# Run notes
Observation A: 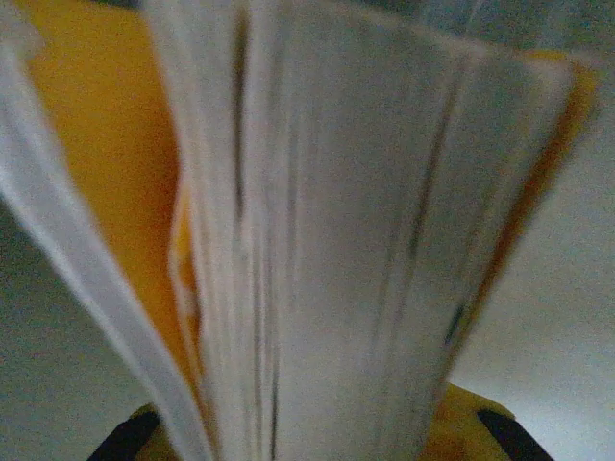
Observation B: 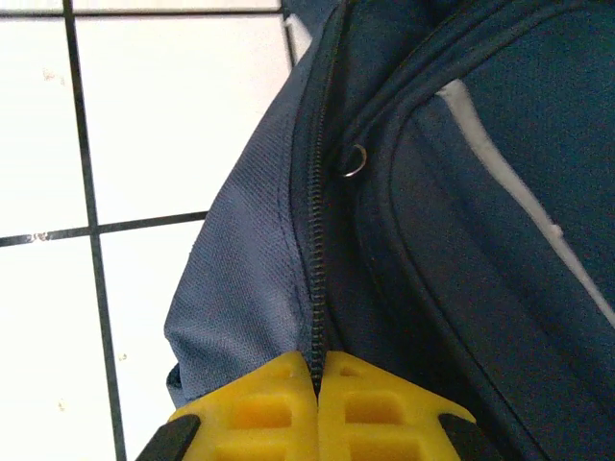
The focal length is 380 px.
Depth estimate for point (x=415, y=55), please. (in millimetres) 179
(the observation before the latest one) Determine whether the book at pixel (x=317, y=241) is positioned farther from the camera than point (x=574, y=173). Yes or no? no
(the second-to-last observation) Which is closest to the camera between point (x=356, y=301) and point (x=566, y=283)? point (x=356, y=301)
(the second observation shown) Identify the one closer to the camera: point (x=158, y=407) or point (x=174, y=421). point (x=174, y=421)
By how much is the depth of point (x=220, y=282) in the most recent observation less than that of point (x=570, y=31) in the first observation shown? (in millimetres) 29
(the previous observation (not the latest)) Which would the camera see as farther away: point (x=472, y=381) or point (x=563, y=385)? point (x=472, y=381)
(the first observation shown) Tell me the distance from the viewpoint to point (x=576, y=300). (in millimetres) 149
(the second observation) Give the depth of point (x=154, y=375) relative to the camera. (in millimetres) 158
